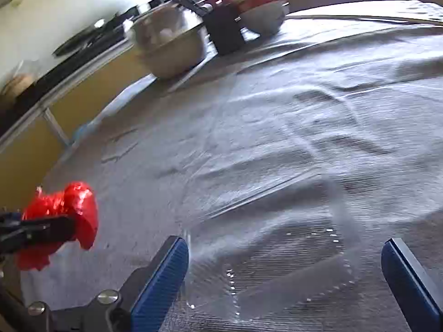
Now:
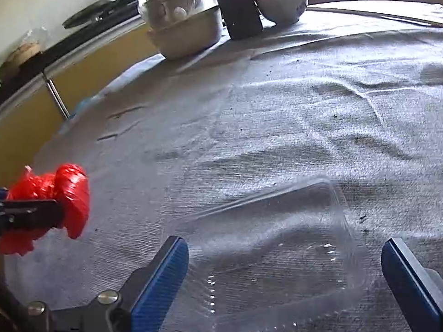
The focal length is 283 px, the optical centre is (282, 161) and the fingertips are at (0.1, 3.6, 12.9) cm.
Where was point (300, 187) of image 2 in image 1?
[286, 186]
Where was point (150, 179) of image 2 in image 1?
[153, 195]
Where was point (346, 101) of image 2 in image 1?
[326, 105]
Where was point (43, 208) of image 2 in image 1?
[56, 223]
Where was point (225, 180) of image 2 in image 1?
[221, 189]
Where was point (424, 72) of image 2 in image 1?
[399, 69]
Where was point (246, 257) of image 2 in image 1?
[243, 254]
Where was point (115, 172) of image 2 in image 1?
[119, 192]
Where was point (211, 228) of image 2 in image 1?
[211, 232]
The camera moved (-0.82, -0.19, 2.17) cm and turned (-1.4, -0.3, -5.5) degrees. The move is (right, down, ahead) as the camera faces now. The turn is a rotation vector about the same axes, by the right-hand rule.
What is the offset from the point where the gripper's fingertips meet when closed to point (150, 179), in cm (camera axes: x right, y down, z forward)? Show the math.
Match in image 1: (153, 195)
Lens distortion: too large to triangulate
Depth by eye ≈ 22.9 cm
Right of the camera ≈ -11.6 cm
Down from the camera ≈ 1.6 cm
Offset = (right, down, depth) - fingertips = (-11.6, 1.6, 22.9) - (0.1, 3.6, 12.9) = (-11.7, -2.0, 10.0) cm
Between the fingers? no
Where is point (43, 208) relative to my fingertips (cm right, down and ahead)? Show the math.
Match in image 1: (56, 223)
Lens distortion: too large to triangulate
Depth by eye ≈ 13.3 cm
Right of the camera ≈ -15.5 cm
Down from the camera ≈ 3.1 cm
Offset = (right, down, depth) - fingertips = (-15.5, 3.1, 13.3) - (0.1, 3.6, 12.9) = (-15.6, -0.5, 0.4) cm
Between the fingers? no
